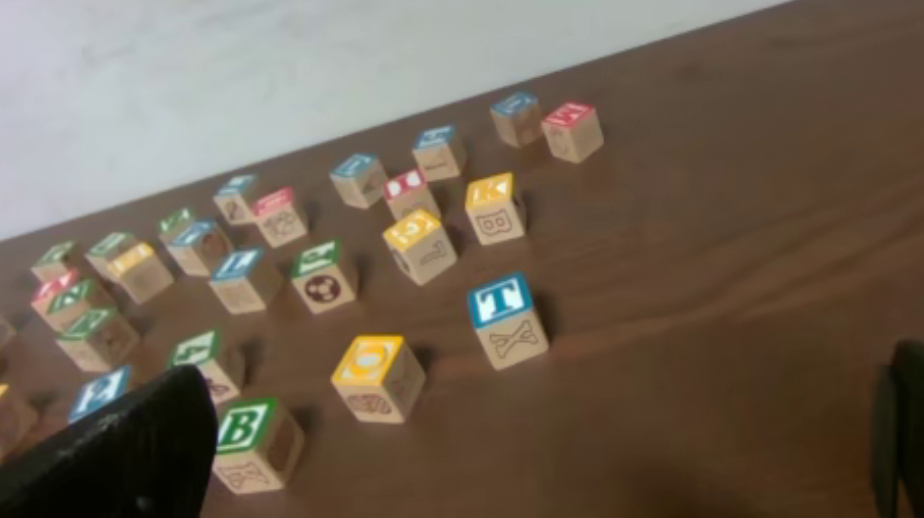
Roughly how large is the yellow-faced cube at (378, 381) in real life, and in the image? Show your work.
True span ≈ 4.4 cm
Edges: (357, 416), (403, 341)
Span in pixels = √((403 − 357)² + (416 − 341)²) = 88 px
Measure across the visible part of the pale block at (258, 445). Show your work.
True span ≈ 4.3 cm
Edges: (251, 492), (267, 398)
Span in pixels = √((267 − 251)² + (492 − 398)²) = 95 px
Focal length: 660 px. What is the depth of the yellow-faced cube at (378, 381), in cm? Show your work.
Distance = focal length × true span / span in pixels = 660 × 4.4 / 88 = 33.0 cm
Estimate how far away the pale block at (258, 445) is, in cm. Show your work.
Distance = focal length × true span / span in pixels = 660 × 4.3 / 95 = 29.9 cm
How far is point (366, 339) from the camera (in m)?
0.335
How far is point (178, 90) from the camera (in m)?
0.618
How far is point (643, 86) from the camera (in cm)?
53.8
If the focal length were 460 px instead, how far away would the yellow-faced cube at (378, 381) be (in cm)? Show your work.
Distance = focal length × true span / span in pixels = 460 × 4.4 / 88 = 23.0 cm
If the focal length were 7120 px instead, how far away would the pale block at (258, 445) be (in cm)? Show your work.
Distance = focal length × true span / span in pixels = 7120 × 4.3 / 95 = 322.3 cm
